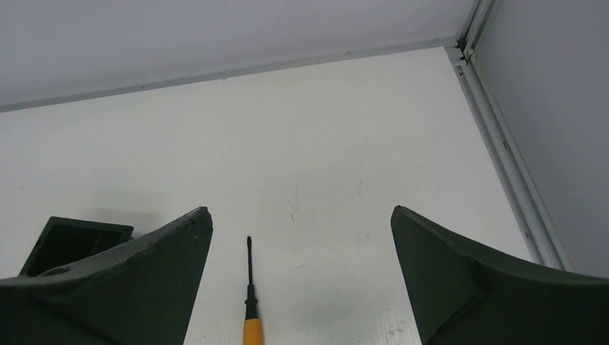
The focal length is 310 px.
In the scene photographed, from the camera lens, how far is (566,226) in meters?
0.412

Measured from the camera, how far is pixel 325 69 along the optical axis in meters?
0.563

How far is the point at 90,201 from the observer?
0.486 metres

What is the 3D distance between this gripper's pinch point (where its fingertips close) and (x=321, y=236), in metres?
0.278

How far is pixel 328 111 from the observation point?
0.516 metres

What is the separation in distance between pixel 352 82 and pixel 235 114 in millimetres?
212

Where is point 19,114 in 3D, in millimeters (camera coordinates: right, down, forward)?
(-558, -117, 597)

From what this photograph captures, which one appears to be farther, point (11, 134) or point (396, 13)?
point (11, 134)

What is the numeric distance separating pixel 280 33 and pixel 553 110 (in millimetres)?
431

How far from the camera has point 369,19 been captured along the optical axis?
1.750 feet

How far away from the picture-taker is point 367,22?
53.8cm

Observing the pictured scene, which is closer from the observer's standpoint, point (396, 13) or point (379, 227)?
point (379, 227)

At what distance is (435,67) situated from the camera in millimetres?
540

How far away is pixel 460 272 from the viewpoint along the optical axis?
85 millimetres

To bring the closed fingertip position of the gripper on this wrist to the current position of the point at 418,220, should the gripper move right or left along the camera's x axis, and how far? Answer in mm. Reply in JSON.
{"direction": "right", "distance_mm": 45}

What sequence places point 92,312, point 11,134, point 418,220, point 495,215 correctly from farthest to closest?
point 11,134, point 495,215, point 418,220, point 92,312

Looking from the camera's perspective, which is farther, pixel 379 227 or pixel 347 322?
pixel 379 227

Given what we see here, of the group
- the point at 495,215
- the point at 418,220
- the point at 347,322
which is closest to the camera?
the point at 418,220

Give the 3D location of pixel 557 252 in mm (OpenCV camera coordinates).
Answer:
(339, 105, 410)

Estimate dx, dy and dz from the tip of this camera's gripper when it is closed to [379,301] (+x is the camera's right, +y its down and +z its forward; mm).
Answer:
(92, 137, 224)

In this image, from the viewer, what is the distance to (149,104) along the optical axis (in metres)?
0.569

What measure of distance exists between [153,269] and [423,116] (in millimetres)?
481

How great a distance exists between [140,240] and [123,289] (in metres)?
0.025

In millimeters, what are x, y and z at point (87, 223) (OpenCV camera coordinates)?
(-271, 61, 379)

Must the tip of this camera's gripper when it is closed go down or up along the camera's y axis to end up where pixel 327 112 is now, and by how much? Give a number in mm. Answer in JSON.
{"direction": "up", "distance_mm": 121}

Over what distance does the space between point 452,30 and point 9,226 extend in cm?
82.2

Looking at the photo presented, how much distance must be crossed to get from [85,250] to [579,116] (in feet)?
2.180
